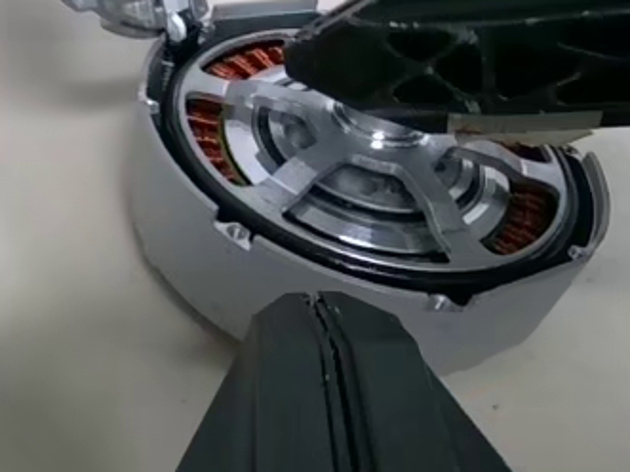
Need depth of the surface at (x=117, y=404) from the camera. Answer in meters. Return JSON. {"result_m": 0.122}
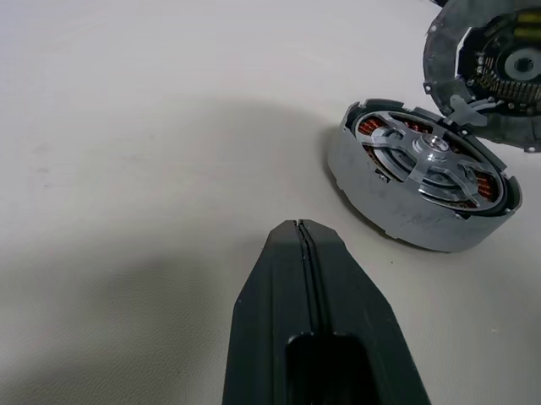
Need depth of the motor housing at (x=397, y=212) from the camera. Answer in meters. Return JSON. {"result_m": 0.145}
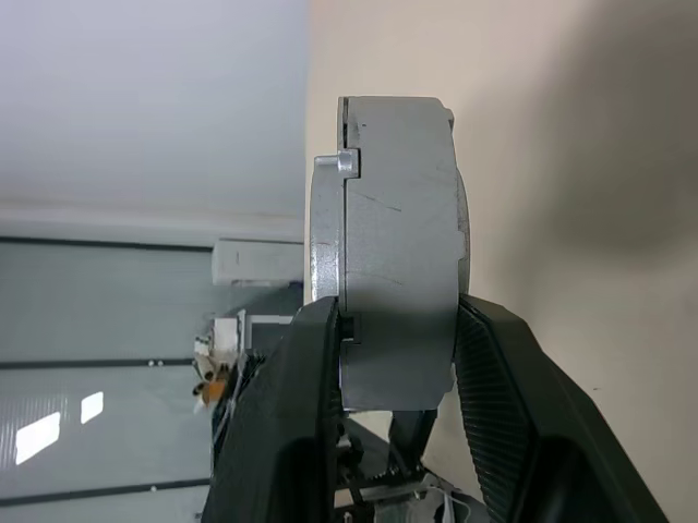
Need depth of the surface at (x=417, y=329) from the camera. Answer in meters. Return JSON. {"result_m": 0.090}
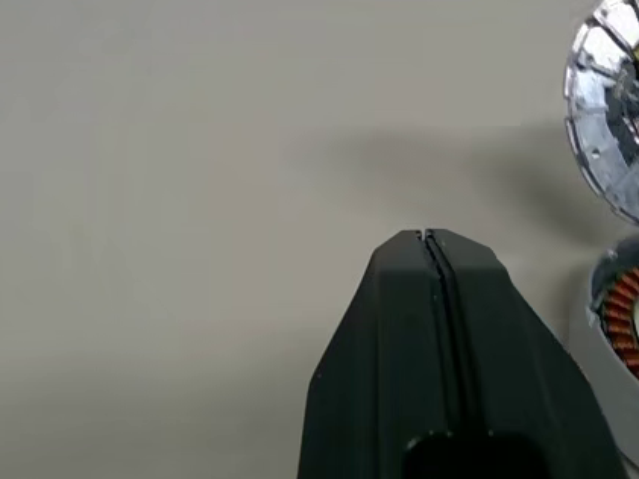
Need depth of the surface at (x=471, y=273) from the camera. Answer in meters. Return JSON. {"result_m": 0.076}
